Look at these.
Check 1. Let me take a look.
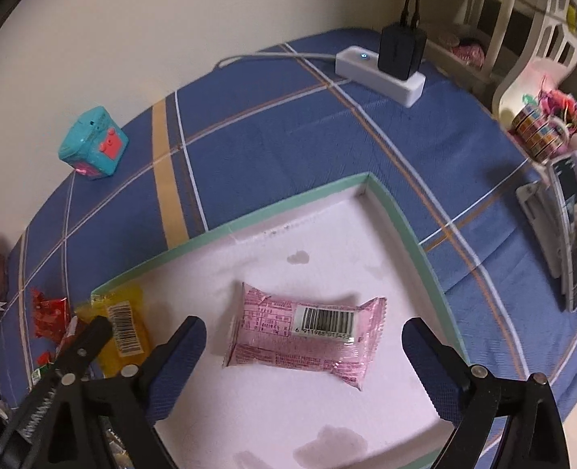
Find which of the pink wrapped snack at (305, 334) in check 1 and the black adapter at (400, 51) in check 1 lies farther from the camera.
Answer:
black adapter
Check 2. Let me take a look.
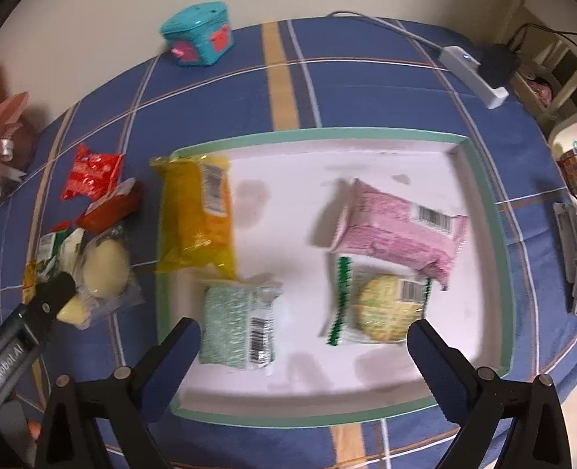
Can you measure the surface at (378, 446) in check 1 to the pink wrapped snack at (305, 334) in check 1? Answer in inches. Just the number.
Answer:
4.8
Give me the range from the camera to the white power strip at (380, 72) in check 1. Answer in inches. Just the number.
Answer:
9.5
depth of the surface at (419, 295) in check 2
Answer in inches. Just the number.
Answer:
6.4
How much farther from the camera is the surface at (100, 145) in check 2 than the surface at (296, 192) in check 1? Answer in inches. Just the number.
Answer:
1.6
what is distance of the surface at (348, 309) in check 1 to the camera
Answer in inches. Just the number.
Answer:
6.0
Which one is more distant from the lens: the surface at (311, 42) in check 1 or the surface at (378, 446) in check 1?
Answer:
surface at (311, 42) in check 1
